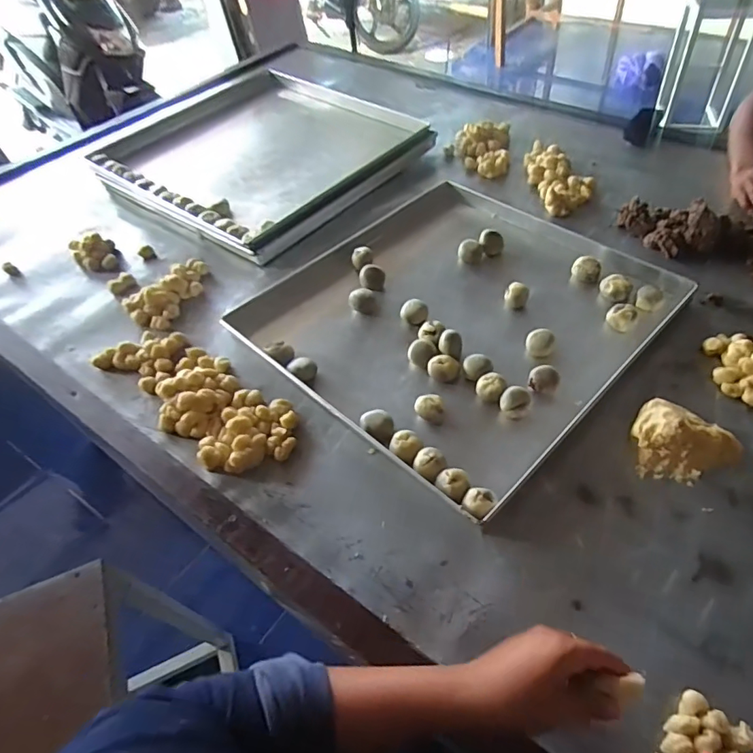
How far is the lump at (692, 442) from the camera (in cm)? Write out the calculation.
Opposite edges: (633, 441), (739, 442)
Actual span ~ 12.6 cm
Span in the image = sqrt((739 - 633)**2 + (442 - 441)**2) = 106 px
Focal length ~ 490 px
Distance from the camera = focal length * actual span / span in the image = 490 * 12.6 / 106 = 58.2 cm
